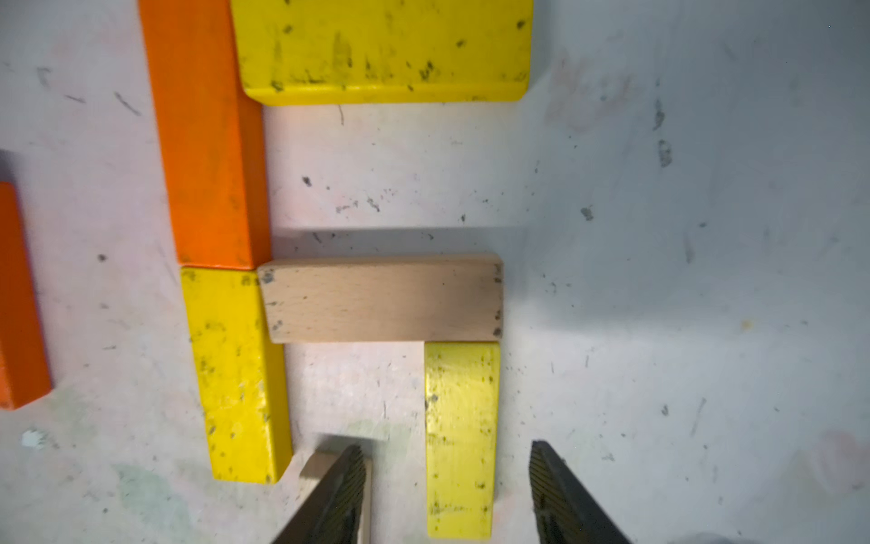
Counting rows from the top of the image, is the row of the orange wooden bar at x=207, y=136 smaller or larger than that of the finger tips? The row number is smaller for the orange wooden bar at x=207, y=136.
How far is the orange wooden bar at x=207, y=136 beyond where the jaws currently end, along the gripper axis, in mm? Something like 48 millimeters.
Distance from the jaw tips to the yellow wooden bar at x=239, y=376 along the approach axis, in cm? 3.1 centimeters forward.
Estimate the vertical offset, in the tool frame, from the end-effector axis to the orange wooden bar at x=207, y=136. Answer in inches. You'd move 3.3 inches up.
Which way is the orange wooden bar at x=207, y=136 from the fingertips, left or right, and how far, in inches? Best guess: 3.1 inches left.
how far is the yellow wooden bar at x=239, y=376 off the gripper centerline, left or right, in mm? Estimate: 81 millimeters left.
